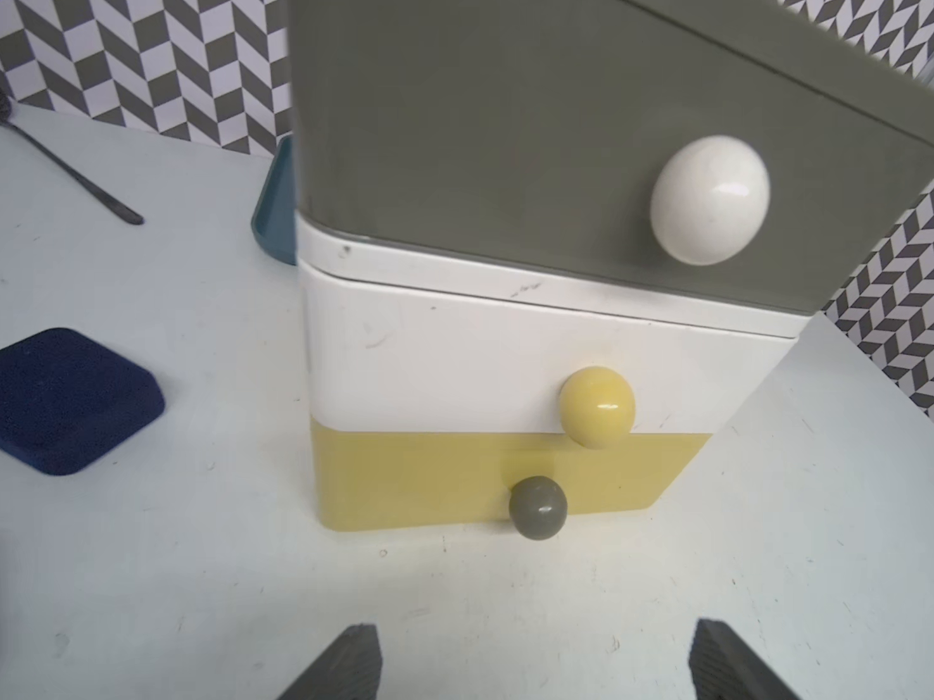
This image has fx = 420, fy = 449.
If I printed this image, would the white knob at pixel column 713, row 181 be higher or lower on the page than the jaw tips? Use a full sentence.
In the image, the white knob at pixel column 713, row 181 appears higher than the jaw tips.
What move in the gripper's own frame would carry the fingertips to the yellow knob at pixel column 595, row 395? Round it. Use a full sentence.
To bring the fingertips to the yellow knob at pixel column 595, row 395, the gripper must move 0.03 metres to the right, 0.02 metres up and 0.08 metres forward.
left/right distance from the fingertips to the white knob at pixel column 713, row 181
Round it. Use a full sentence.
To line the gripper up with the white knob at pixel column 713, row 181, it needs to move 0.05 metres to the right.
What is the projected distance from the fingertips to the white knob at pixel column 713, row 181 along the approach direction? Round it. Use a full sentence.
The axial distance from the jaws to the white knob at pixel column 713, row 181 is 0.05 metres.
